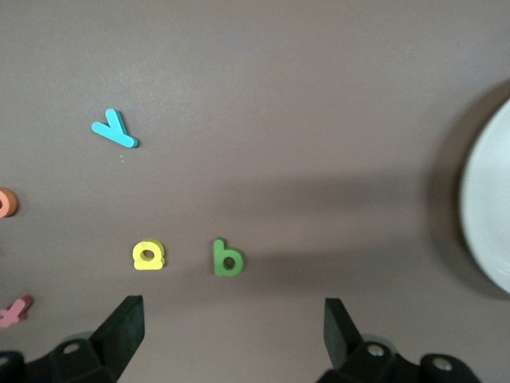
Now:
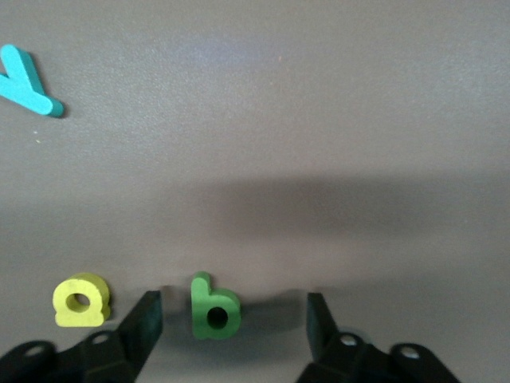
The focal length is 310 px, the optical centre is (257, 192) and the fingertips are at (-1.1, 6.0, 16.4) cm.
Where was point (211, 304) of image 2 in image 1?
[225, 255]
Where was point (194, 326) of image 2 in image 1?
[216, 268]
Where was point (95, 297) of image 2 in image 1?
[157, 251]
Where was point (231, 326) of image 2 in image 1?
[237, 268]
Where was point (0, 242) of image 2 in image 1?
[100, 221]
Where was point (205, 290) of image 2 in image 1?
[221, 246]
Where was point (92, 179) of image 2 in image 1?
[154, 183]
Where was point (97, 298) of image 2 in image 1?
[158, 252]
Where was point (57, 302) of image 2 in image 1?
[135, 255]
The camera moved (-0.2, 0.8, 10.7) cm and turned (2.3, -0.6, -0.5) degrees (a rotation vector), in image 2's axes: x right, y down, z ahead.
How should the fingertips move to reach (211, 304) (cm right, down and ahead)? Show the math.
Same point in image 1: (225, 255)
Lens distortion: small
Without the rotation = (225, 255) rotated by (-2.3, 0.6, 0.5) degrees = (227, 268)
Shift in y = 268 - 304 = -36 px
Pixels from centre = 268 - 192 = 76 px
Depth = (focal length × move down - pixels from centre × move ahead) / shift = (310 × 0.8 - 76 × 10.7) / (-36) = (248 - 813.2) / (-36) = -565.2 / (-36) = 15.7 cm
Right of the camera = (x - centre x) × depth / focal length = (211 - 257) × 15.7 / 310 = -2.3 cm
Down from the camera = (y - centre y) × depth / focal length = (304 - 192) × 15.7 / 310 = 5.7 cm
Offset = (right, down, depth) - fingertips = (-2.3, 5.7, 15.7) - (-1.1, 6.0, 16.4) = (-1.2, -0.3, -0.7) cm
Is that point where the fingertips would close? yes
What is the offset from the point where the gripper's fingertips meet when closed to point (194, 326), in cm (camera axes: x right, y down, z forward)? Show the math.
Same point in image 1: (216, 268)
Lens distortion: small
Without the rotation = (216, 268) rotated by (-2.3, 0.6, 0.5) degrees = (218, 281)
Shift in y = 281 - 326 = -45 px
Pixels from centre = 281 - 192 = 89 px
Depth = (focal length × move down - pixels from centre × move ahead) / shift = (310 × 0.8 - 89 × 10.7) / (-45) = (248 - 952.3) / (-45) = -704.3 / (-45) = 15.7 cm
Right of the camera = (x - centre x) × depth / focal length = (194 - 257) × 15.7 / 310 = -3.2 cm
Down from the camera = (y - centre y) × depth / focal length = (326 - 192) × 15.7 / 310 = 6.8 cm
Offset = (right, down, depth) - fingertips = (-3.2, 6.8, 15.7) - (-1.1, 6.0, 16.4) = (-2.1, 0.8, -0.7) cm
Is that point where the fingertips would close? maybe
